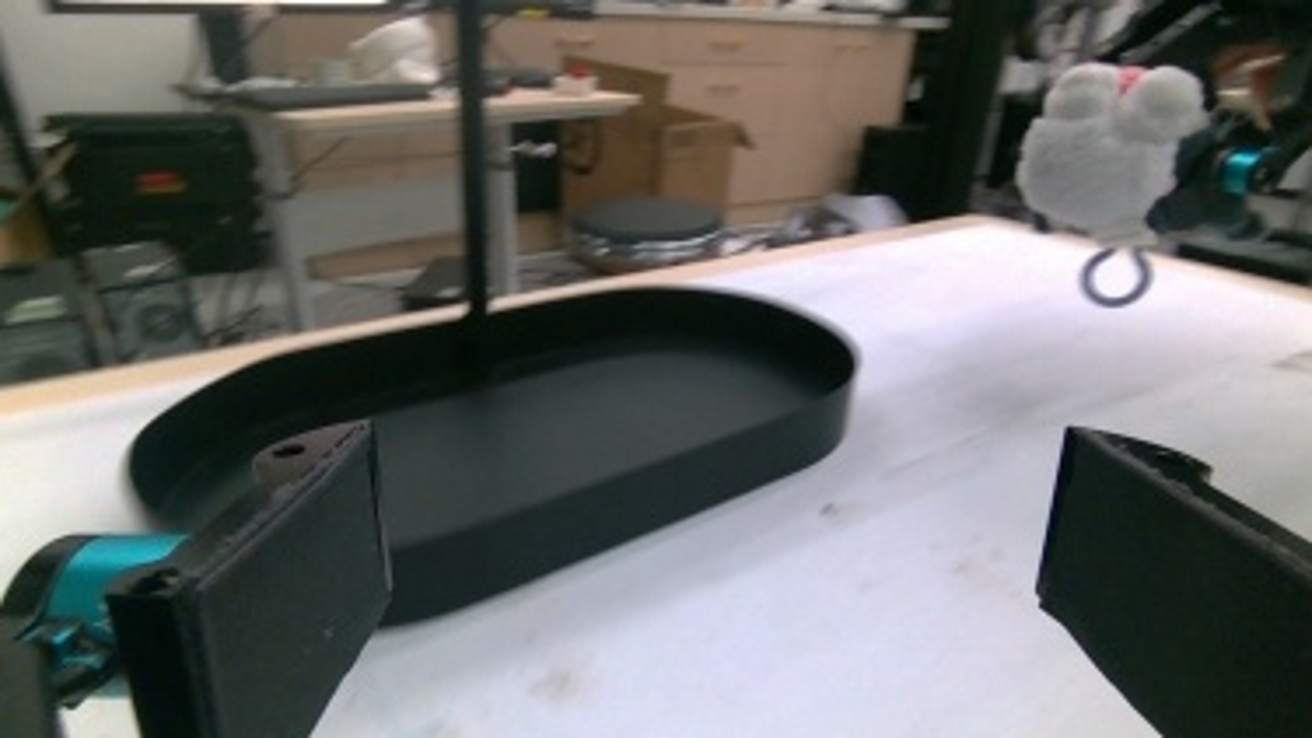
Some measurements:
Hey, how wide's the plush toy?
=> Best guess: 5 cm.
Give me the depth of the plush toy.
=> Roughly 26 cm from the viewpoint.
